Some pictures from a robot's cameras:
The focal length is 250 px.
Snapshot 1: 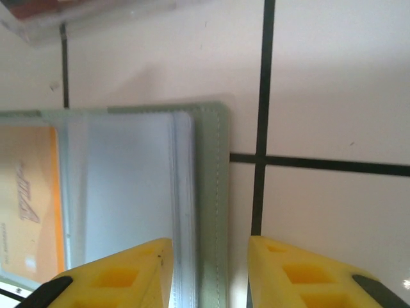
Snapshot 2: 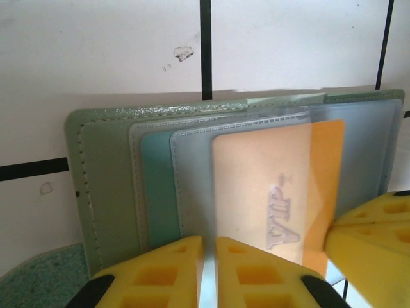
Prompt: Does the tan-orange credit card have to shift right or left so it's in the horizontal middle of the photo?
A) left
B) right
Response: A)

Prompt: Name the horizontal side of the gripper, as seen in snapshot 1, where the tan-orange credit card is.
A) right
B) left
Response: B)

